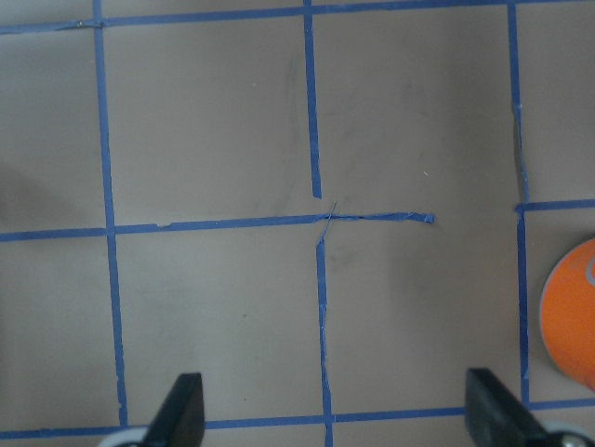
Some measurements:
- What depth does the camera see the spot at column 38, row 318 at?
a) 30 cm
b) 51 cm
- b
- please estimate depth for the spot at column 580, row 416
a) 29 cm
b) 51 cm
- b
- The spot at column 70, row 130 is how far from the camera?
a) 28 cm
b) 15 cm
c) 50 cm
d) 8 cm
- c
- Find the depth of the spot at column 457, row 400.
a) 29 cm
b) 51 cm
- b
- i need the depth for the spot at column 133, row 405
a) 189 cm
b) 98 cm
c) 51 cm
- c
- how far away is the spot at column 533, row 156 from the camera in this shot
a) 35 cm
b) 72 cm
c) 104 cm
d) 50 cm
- d
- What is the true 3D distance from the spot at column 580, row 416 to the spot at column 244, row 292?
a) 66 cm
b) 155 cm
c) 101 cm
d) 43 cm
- d
